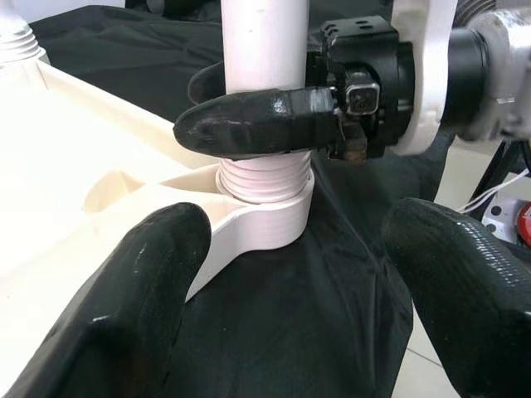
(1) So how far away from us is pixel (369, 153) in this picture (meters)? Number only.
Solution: 0.158
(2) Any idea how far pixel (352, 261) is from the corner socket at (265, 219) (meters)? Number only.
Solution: 0.056
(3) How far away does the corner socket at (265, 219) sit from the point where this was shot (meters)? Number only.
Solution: 0.185
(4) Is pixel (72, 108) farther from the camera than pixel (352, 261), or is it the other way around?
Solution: pixel (72, 108)
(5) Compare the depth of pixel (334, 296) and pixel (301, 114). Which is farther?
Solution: pixel (334, 296)
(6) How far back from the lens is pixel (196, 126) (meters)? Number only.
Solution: 0.137
